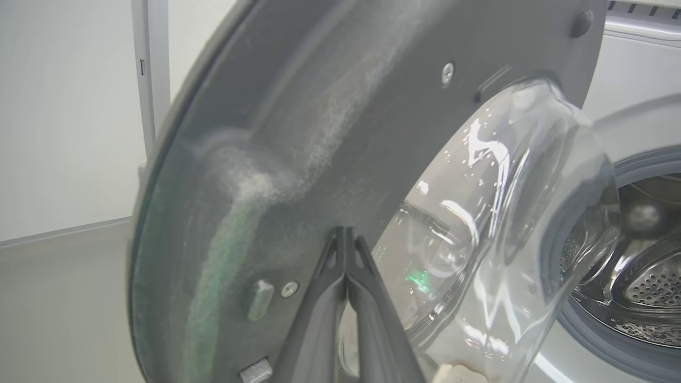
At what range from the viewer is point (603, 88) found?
1.035 ft

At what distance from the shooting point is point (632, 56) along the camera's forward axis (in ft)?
0.946

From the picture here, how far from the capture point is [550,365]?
40.7 cm

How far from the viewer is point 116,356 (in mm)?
470

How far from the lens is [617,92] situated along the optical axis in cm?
30.8

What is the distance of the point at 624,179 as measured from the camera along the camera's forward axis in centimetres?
32.0

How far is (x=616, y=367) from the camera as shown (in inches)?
13.86

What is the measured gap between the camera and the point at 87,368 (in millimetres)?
439

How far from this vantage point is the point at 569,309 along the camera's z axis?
1.273ft
